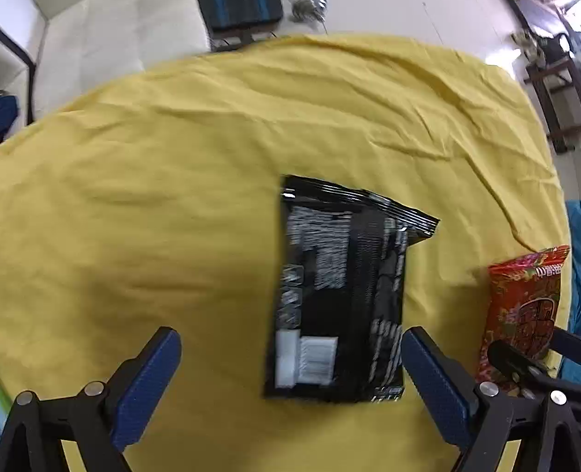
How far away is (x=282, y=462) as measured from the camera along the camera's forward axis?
131mm

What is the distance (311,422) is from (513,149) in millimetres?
221

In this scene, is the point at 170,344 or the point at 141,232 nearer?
the point at 170,344

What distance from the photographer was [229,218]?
0.127 metres

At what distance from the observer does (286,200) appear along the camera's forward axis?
13.0 cm

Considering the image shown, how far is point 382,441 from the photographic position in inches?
5.47

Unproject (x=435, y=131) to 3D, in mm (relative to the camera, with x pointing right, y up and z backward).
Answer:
(82, 59, -138)

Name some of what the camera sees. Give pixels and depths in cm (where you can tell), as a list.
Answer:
- yellow cloth (149, 211): 12.2 cm
- red bag (523, 308): 12.6 cm
- white sofa (103, 26)
- black snack packet (341, 290): 13.1 cm

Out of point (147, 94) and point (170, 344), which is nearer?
point (170, 344)

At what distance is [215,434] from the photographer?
0.128m

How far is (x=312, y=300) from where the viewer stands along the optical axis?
0.131 m

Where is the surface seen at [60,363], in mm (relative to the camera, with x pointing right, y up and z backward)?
(-136, -74, -113)

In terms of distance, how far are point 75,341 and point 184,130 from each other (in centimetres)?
12.8

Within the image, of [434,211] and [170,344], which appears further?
[434,211]

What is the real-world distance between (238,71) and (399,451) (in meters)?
0.254

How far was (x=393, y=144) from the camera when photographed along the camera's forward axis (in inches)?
5.31

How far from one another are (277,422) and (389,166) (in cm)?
15.0

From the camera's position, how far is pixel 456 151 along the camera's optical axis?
0.458 feet
